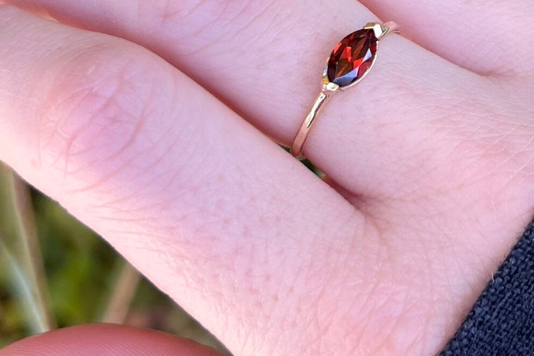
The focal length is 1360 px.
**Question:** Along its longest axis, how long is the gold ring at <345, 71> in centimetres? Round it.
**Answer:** I'd say 2 cm.

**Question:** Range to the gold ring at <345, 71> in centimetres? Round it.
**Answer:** 16 cm from the camera.

